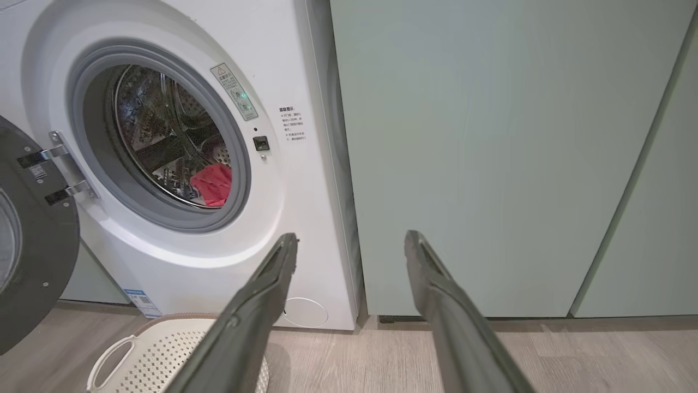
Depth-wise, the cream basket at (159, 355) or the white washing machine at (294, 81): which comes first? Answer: the white washing machine
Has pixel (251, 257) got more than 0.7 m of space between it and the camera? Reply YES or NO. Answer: NO
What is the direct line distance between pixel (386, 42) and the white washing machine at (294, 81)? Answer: 0.125 m
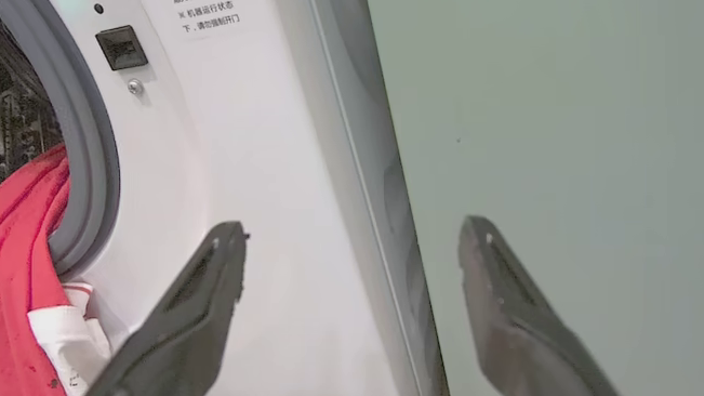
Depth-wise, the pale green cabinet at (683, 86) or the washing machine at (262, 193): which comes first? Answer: the pale green cabinet
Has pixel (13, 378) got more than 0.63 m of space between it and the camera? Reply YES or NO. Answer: NO
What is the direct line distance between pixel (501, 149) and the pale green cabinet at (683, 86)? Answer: 0.086 m
